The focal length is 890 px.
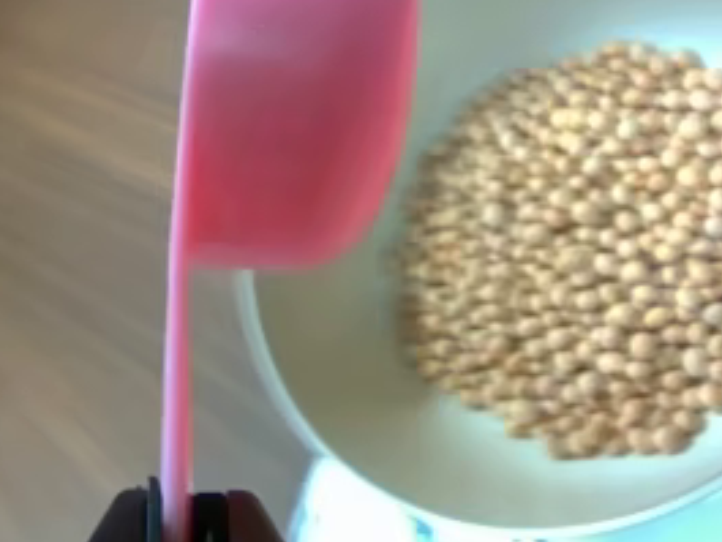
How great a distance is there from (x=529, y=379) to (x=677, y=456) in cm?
4.3

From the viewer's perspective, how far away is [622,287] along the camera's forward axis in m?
0.262

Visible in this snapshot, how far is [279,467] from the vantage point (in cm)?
37.6

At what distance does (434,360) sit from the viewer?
0.923 ft

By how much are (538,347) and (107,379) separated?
26.4 centimetres

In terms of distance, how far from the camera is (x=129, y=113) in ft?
1.643

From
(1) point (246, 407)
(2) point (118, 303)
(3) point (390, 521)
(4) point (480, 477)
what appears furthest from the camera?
(2) point (118, 303)

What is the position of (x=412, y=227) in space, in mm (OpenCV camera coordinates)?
(15, -15, 296)

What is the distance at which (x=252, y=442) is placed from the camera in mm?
388

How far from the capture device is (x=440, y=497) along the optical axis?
8.97 inches

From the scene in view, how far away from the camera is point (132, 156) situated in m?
0.491

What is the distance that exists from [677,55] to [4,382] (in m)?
0.414

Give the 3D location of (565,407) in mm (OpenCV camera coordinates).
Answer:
(55, 37, 263)

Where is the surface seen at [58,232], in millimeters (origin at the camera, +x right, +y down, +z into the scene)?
(-185, -23, 518)

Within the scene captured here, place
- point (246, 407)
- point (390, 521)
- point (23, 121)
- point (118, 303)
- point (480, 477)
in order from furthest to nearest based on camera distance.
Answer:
point (23, 121), point (118, 303), point (246, 407), point (390, 521), point (480, 477)

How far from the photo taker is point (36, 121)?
56.7 cm

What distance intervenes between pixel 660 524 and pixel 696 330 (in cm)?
5.6

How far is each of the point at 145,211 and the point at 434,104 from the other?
0.735 feet

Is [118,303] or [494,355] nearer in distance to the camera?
[494,355]

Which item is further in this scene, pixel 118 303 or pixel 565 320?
pixel 118 303

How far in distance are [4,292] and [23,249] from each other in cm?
3.1

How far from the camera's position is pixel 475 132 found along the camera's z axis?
29.2 cm

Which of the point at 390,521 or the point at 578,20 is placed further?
the point at 390,521
